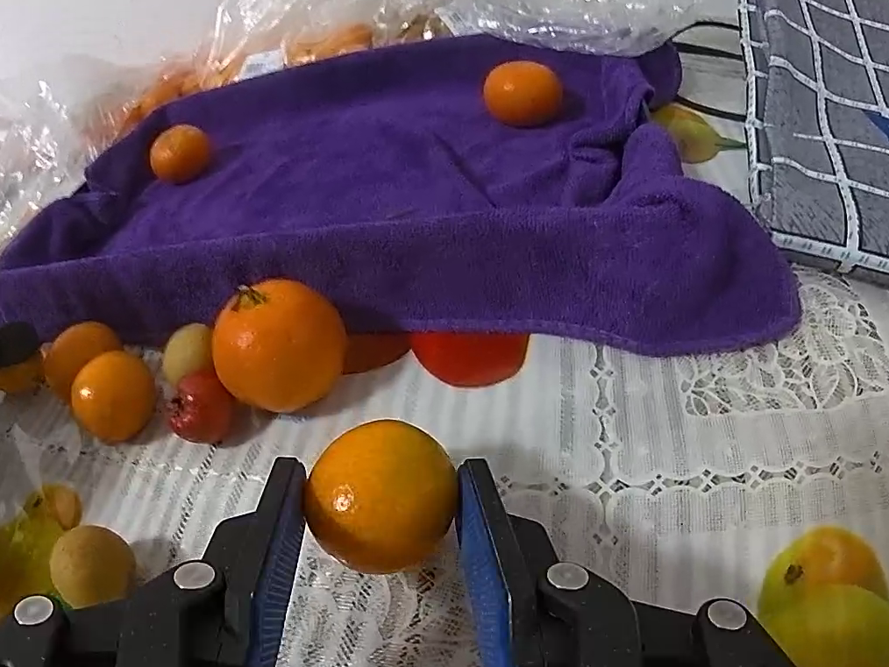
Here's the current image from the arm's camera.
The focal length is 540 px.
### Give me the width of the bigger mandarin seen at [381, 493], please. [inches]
1.2 inches

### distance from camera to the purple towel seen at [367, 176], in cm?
25.8 centimetres

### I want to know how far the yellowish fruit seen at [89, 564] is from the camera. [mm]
127 millimetres

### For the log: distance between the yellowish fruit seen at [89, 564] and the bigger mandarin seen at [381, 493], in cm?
9.3 centimetres

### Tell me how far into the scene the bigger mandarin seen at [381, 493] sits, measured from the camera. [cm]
10.2 centimetres

